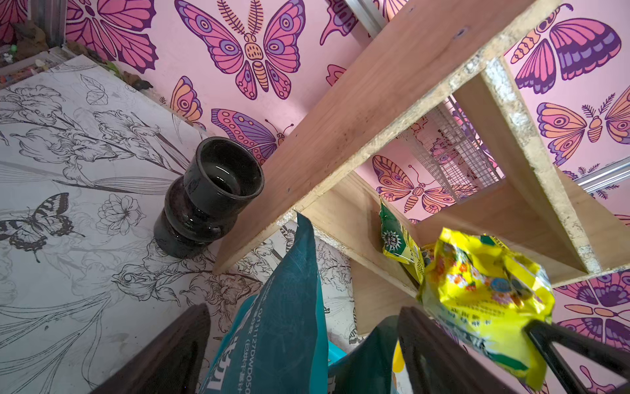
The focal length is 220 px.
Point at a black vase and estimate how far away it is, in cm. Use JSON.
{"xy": [195, 222], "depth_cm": 29.2}
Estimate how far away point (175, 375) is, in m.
0.07
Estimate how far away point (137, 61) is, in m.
0.46
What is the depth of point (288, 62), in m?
0.46
